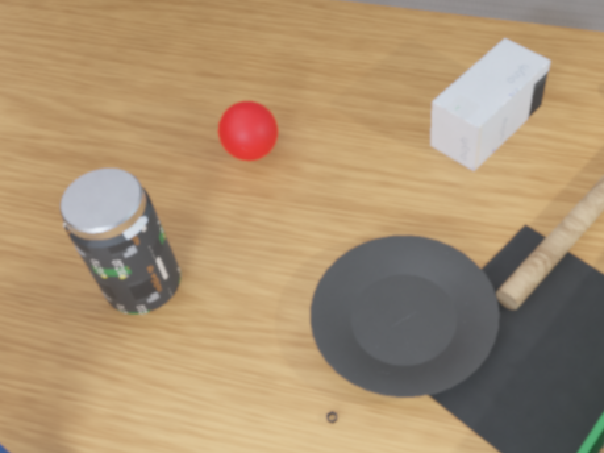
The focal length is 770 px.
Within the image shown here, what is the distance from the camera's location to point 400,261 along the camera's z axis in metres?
0.775

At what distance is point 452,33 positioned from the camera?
99.4cm

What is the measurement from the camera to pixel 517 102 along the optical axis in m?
0.839

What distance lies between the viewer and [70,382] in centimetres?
74.6

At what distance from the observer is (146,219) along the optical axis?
701 millimetres

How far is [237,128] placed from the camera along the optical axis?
84.5 centimetres

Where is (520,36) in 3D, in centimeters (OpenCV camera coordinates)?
(27.9, -24.3, 97.8)

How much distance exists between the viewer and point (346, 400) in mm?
702

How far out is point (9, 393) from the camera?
0.747 metres

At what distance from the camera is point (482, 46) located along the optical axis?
0.973 metres
